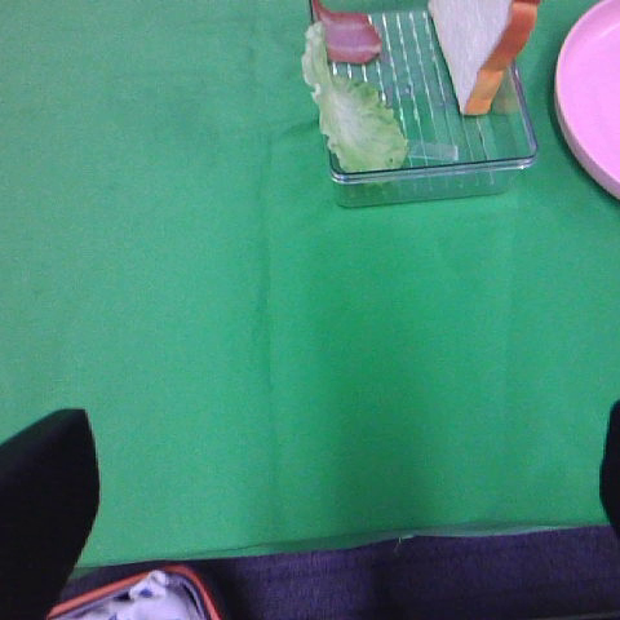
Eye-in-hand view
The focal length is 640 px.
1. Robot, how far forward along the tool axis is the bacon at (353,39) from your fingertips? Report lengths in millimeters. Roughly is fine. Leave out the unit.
419
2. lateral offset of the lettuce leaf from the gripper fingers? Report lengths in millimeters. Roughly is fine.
18 right
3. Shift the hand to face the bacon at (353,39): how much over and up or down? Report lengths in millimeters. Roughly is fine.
9 right, 72 up
